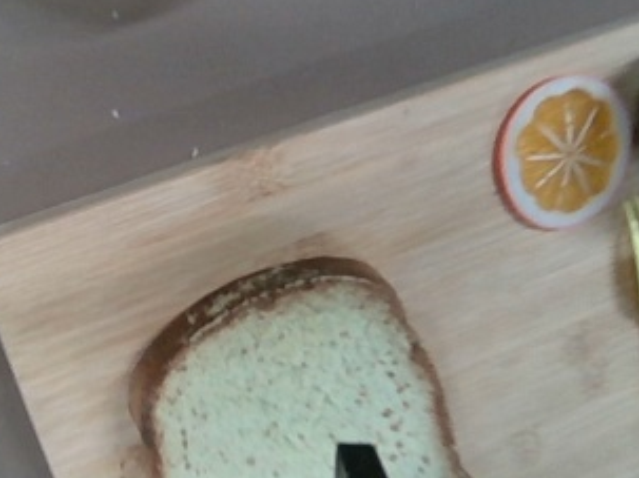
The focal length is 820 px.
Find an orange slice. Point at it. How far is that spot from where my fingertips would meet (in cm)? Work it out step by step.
Where the fingertips would meet: at (155, 476), depth ≈ 16.4 cm
Orange slice: at (564, 146), depth ≈ 30.2 cm
Ahead = object depth - fingertip depth = 30.2 - 16.4 = 13.8 cm
Right of the fingertips ≈ 14.2 cm
Down from the fingertips ≈ -7.2 cm
Total distance = sqrt(ahead^2 + right^2 + down^2) = sqrt(13.8^2 + 14.2^2 + (-7.2)^2) = 21.1 cm
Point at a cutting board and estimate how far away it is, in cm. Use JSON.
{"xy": [526, 314], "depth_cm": 31.9}
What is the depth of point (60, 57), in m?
0.268
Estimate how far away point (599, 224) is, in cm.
31.9
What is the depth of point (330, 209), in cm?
28.9
